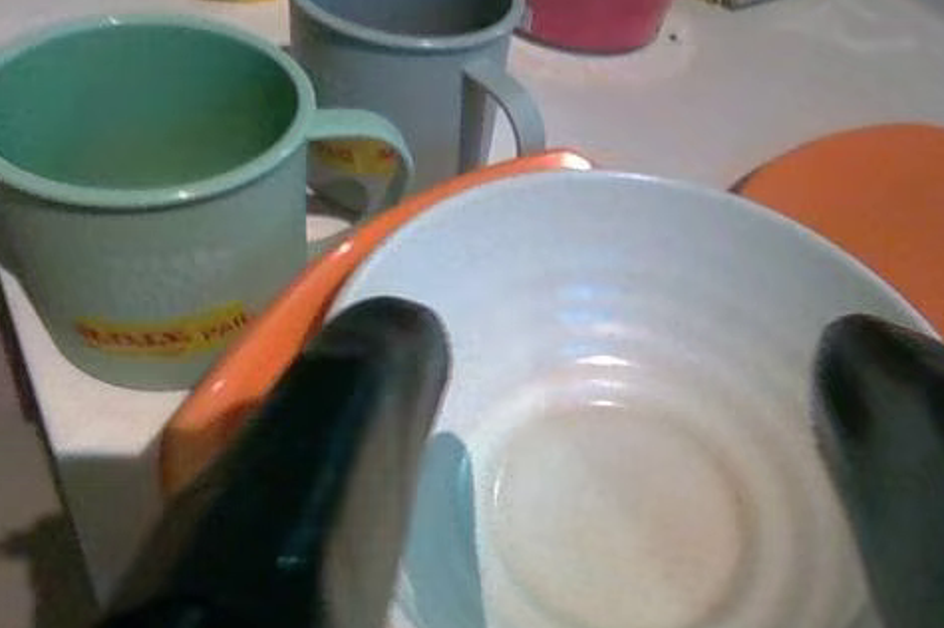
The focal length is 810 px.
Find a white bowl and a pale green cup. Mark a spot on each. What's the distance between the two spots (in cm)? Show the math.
White bowl: at (634, 575), depth ≈ 20.9 cm
Pale green cup: at (136, 140), depth ≈ 24.3 cm
Difference across the image ≈ 18.9 cm
Depth difference = 24.3 − 20.9 = 3.4 cm
Distance = √(difference across the image² + depth difference²) = √(18.9² + 3.4²) = 19.2 cm
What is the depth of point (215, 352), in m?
0.230
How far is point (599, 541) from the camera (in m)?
0.214
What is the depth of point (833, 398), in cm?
9.7
